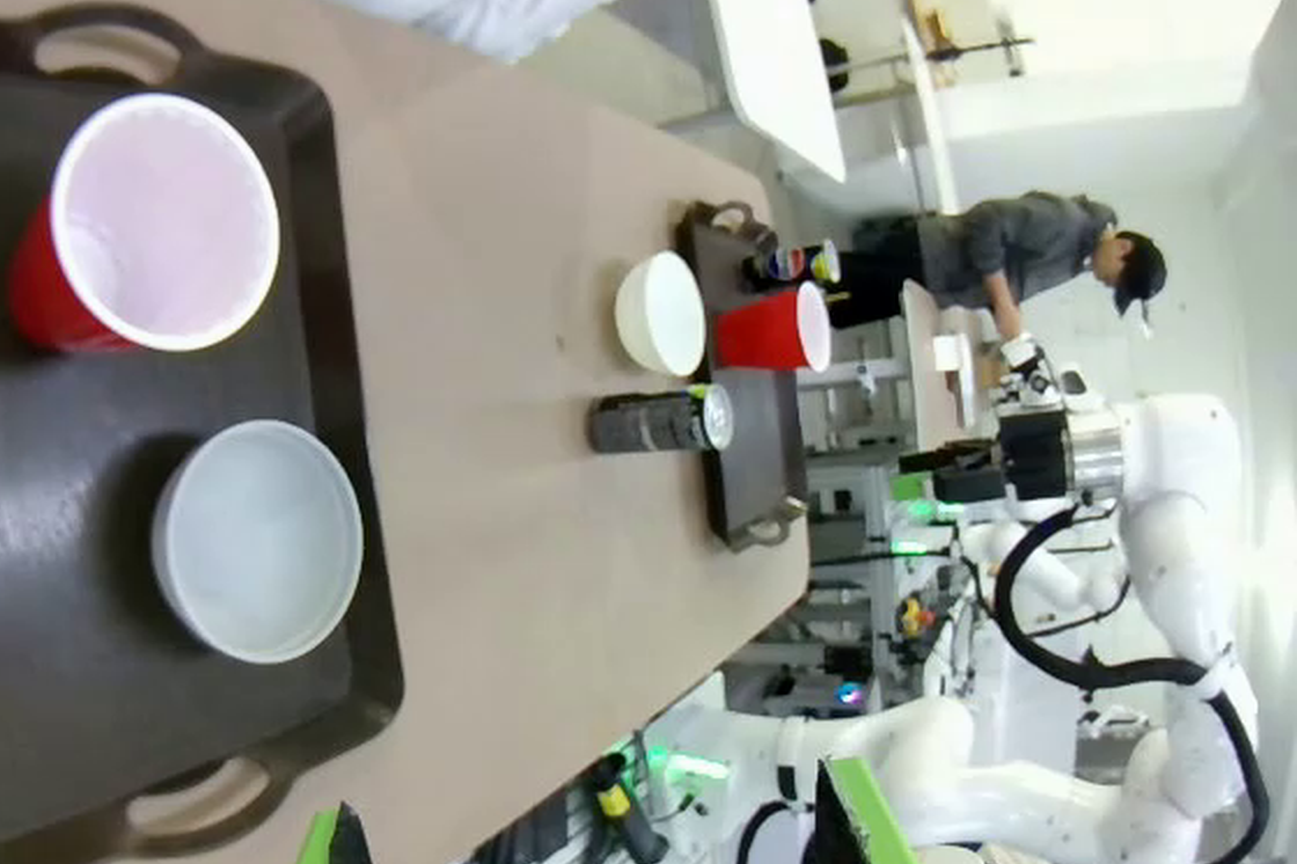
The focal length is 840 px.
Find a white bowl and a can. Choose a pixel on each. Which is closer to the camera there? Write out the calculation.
White bowl: pixel (260, 543), depth ≈ 42.1 cm
Can: pixel (686, 418), depth ≈ 64.7 cm
Depths: 42.1 < 64.7
Closer: white bowl
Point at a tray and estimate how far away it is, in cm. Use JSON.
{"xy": [54, 693], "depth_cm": 32.7}
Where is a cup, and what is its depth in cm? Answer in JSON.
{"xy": [147, 249], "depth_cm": 35.2}
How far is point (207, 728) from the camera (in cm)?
39.5
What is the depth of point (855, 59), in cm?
421.4
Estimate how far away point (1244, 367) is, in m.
3.71
